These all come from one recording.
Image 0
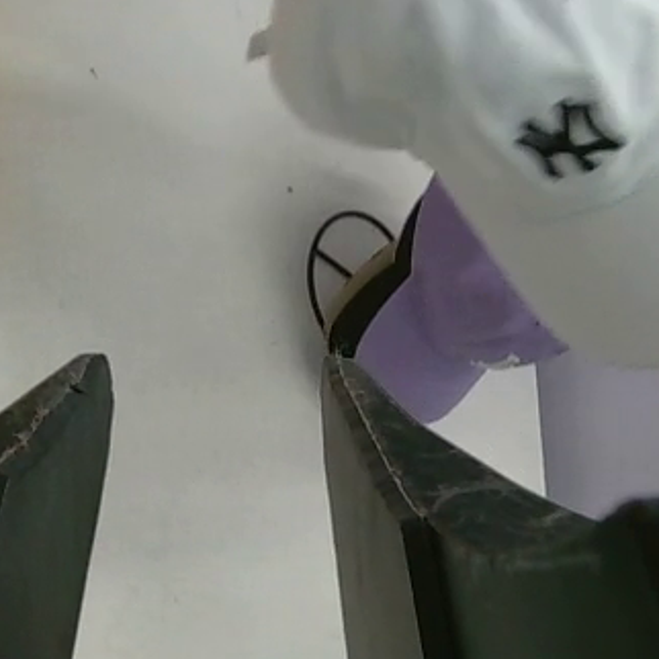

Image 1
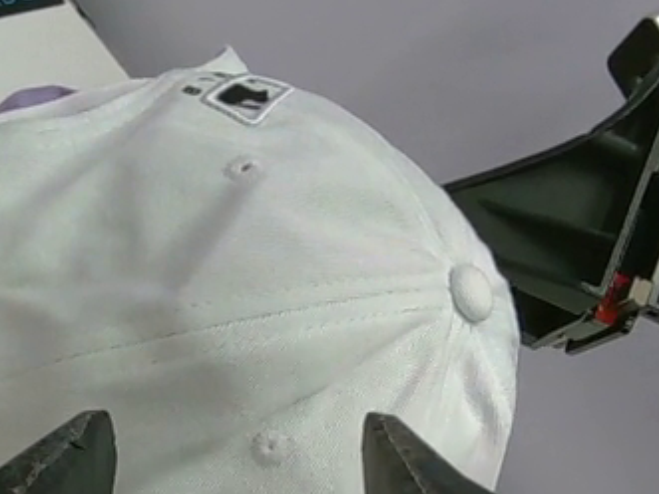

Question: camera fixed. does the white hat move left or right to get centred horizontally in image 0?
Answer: left

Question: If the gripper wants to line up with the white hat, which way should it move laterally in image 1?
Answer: left

